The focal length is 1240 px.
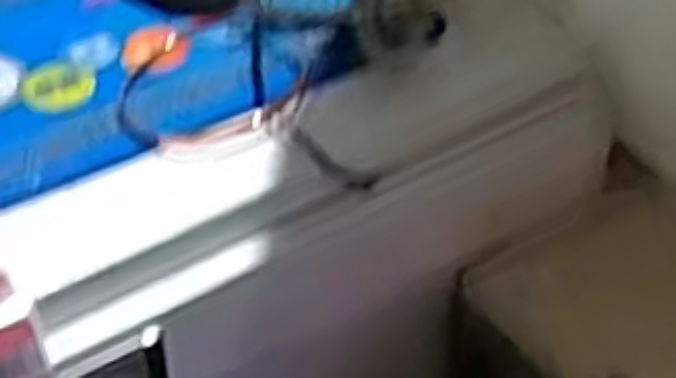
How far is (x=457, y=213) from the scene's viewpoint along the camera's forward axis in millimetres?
653

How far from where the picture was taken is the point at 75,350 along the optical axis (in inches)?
19.97

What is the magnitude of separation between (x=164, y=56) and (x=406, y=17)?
118 millimetres

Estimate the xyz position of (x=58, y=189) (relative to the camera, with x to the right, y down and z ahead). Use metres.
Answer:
(-0.123, 0.000, 0.537)

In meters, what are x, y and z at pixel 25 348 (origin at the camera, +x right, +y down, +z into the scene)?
(-0.126, 0.064, 0.486)

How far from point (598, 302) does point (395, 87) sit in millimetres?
146

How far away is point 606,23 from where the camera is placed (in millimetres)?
545

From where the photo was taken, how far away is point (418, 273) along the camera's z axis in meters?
0.67

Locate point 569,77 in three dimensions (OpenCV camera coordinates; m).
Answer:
(0.114, -0.055, 0.639)

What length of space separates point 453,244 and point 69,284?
0.764 ft

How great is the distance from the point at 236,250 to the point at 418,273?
15.4cm

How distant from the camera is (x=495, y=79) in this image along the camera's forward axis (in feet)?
2.10

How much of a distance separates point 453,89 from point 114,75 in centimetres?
17.2

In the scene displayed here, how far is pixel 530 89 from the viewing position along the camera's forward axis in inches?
25.22

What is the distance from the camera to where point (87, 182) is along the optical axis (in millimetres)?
542

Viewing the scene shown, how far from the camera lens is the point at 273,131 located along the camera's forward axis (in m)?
0.56

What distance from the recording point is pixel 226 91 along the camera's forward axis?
58.9cm

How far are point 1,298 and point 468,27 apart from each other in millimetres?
285
